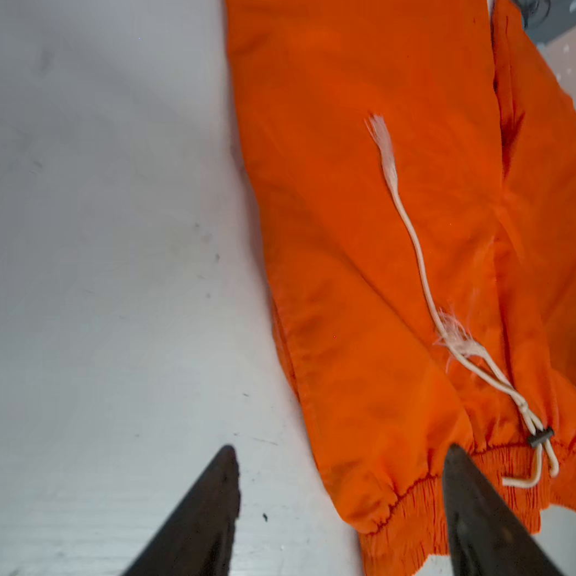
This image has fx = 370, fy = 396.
- To grab the orange cloth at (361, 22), do I steer left or right?
- right
- side-to-side offset of the white drawstring from fingertips
In mm, please.
- right 101 mm
- Homework: given the wrist camera view, must the robot's hand move up or down to point directly at the orange cloth?
- up
